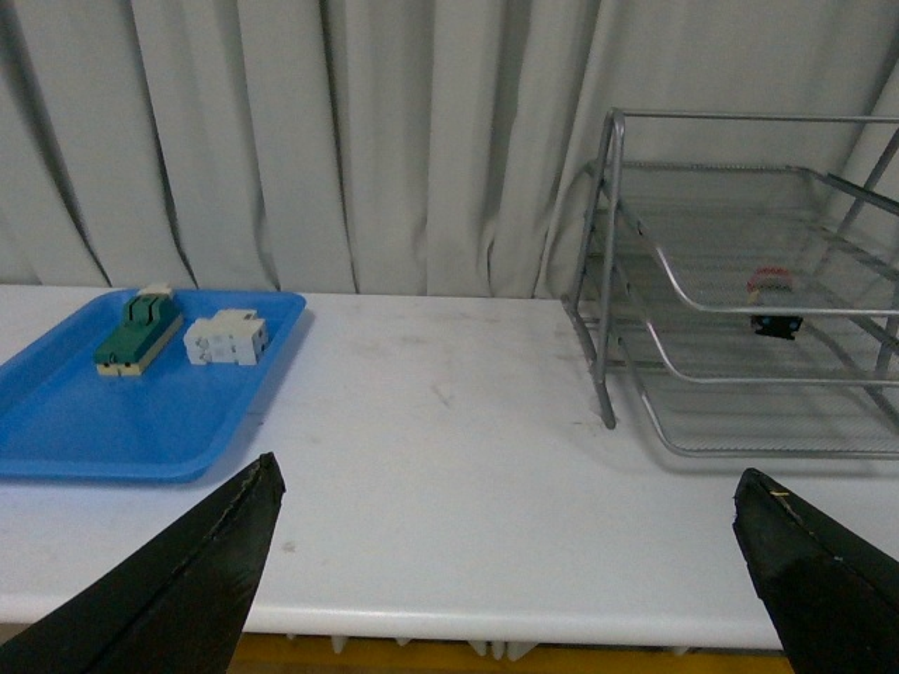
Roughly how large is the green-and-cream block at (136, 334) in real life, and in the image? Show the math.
Physical size ≈ 12.1 cm
Opposite edges: (103, 375), (170, 295)
Apparent size = √((170 - 103)² + (375 - 295)²) = 104 px
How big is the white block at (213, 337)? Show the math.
Physical size ≈ 8.7 cm
Opposite edges: (184, 337), (267, 337)
Apparent size = 267 - 184 = 83 px
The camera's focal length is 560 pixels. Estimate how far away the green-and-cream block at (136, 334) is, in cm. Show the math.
Distance = focal length · physical size / apparent size = 560 · 12.1 / 104 = 65.2 cm
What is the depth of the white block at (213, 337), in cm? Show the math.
Distance = focal length · physical size / apparent size = 560 · 8.7 / 83 = 58.7 cm
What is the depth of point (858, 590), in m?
0.07
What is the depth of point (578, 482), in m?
0.47
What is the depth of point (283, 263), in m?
0.75
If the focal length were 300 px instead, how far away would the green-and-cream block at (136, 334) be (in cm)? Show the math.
Distance = focal length · physical size / apparent size = 300 · 12.1 / 104 = 34.9 cm
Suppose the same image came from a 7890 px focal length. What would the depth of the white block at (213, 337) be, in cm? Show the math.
Distance = focal length · physical size / apparent size = 7890 · 8.7 / 83 = 827.0 cm
